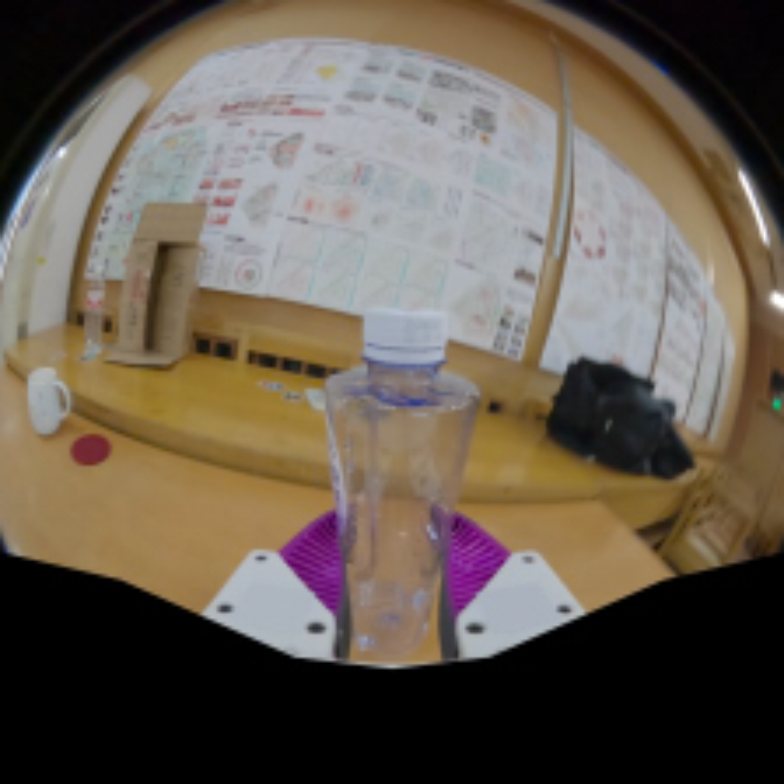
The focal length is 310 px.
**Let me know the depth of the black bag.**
0.682 m

